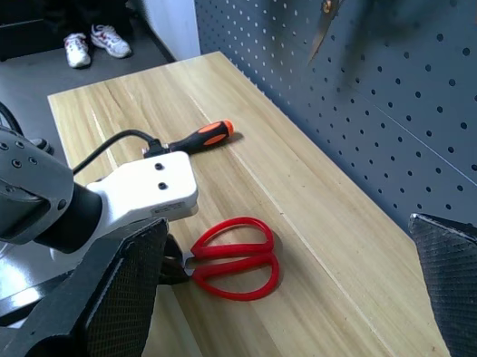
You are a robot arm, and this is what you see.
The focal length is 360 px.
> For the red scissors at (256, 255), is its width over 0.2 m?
nope
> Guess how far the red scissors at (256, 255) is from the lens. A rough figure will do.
0.36 m
